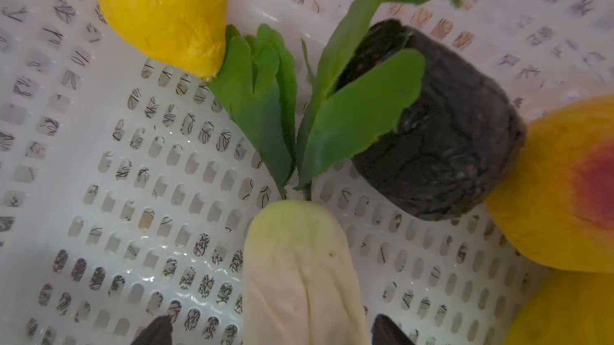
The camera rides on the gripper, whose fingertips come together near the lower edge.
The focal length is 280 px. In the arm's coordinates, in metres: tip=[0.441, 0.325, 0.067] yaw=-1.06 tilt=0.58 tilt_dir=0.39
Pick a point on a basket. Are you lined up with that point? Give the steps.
Basket: at (8, 149)
Spot straight below the gripper: (269, 334)
Error right in the picture ≈ -0.100 m
Error up in the picture ≈ 0.062 m
Picture right, in the arm's axes = (cos(yaw), sin(yaw)) = (cos(-1.06), sin(-1.06)) = (0.489, -0.872)
Picture up, in the arm's axes = (-sin(yaw), cos(yaw)) = (0.872, 0.489)
Move = error right × picture right + error up × picture up = -0.100 × (0.489, -0.872) + 0.062 × (0.872, 0.489) = (0.005, 0.118) m
Target = tip + move = (0.441, 0.325) + (0.005, 0.118) = (0.446, 0.443) m
Length of the move = √(0.005² + 0.118²) = 0.118 m
Lined up (within 0.02 m)? 0.118 ≥ 0.02, so no
